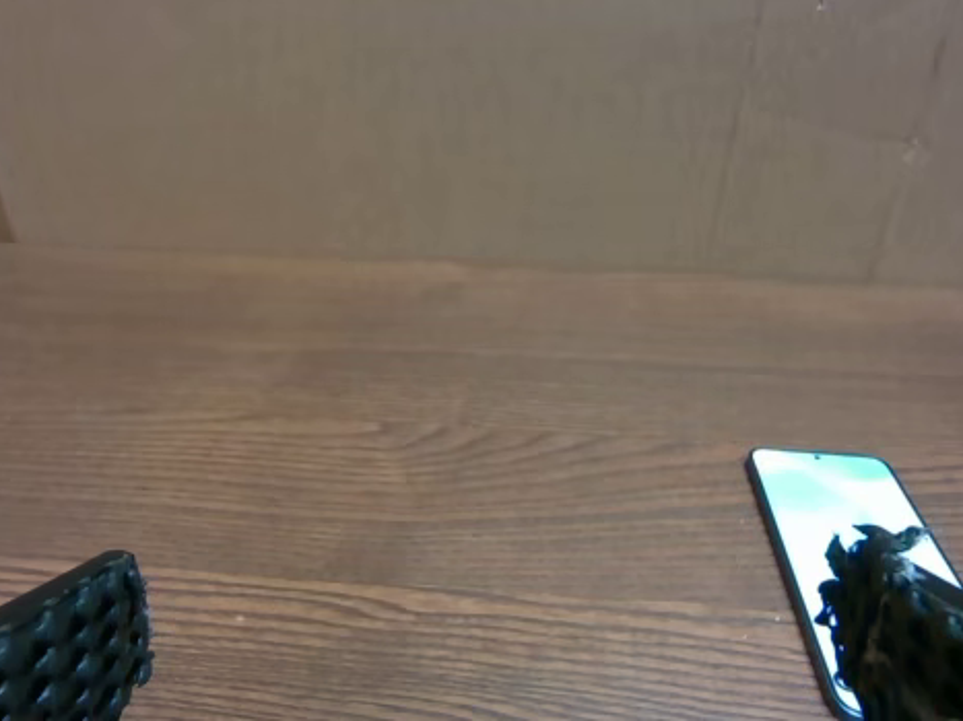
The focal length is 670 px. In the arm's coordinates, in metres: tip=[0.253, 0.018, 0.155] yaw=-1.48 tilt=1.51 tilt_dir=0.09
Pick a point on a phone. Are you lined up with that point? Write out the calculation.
Phone: pixel (827, 493)
Spot straight below the gripper: below the image
Error right in the image ≈ 0.190 m
Error up in the image ≈ 0.198 m
Image right, in the arm's axes = (cos(yaw), sin(yaw)) = (cos(-1.48), sin(-1.48)) = (0.091, -0.996)
Image up, in the arm's axes = (-sin(yaw), cos(yaw)) = (0.996, 0.091)
Move = error right × image right + error up × image up = 0.190 × (0.091, -0.996) + 0.198 × (0.996, 0.091) = (0.214, -0.171) m
Goal = tip + move = (0.253, 0.018) + (0.214, -0.171) = (0.467, -0.153) m
Distance to move = √(0.214² + (-0.171)²) = 0.274 m
Lined up (within 0.02 m)? 0.274 ≥ 0.02, so no
